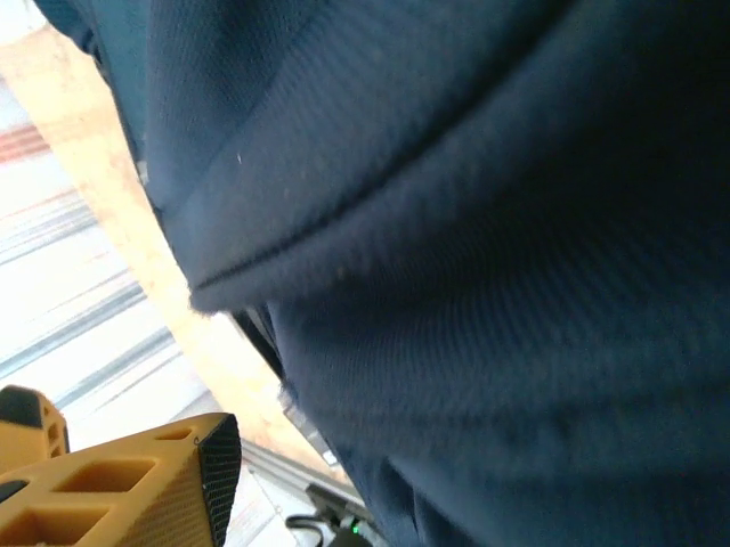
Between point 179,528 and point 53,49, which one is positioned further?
point 53,49

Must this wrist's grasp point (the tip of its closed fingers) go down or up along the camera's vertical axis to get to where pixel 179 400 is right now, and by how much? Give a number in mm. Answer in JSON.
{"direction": "down", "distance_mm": 151}

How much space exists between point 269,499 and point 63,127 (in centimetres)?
59.9

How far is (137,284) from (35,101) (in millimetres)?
253

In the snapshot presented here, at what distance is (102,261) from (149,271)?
0.139m

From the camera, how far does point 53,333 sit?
0.550 meters

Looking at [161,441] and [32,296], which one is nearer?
[161,441]

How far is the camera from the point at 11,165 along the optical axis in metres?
0.533

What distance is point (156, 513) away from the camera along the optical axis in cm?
6.0

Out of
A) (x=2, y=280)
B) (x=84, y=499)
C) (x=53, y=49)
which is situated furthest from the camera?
(x=2, y=280)

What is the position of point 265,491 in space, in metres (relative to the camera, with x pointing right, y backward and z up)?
(-0.161, -0.699, -0.347)

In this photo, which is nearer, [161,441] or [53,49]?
[161,441]

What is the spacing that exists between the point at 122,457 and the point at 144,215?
397mm

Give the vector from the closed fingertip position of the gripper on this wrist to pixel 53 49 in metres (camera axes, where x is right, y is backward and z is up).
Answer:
(-0.253, -0.261, 0.215)

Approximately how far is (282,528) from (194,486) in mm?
771

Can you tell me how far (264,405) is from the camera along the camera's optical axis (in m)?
0.484

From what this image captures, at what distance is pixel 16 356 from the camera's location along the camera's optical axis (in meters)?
0.526

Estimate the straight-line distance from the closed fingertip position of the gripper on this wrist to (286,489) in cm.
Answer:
57.5

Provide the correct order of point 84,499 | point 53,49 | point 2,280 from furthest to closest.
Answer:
point 2,280, point 53,49, point 84,499

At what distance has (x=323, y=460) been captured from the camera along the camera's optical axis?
44.4cm

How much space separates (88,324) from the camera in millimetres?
575

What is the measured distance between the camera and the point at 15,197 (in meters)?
0.533

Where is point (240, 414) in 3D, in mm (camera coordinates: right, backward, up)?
(-164, -572, -183)

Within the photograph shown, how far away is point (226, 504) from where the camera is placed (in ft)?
0.282

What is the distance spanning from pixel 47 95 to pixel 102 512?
49.5 centimetres

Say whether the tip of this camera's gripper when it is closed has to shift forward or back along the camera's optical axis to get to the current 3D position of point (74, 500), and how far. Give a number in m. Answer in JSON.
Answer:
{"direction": "back", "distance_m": 0.034}

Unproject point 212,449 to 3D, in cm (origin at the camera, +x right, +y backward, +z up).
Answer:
(-2.7, -7.9, -3.2)
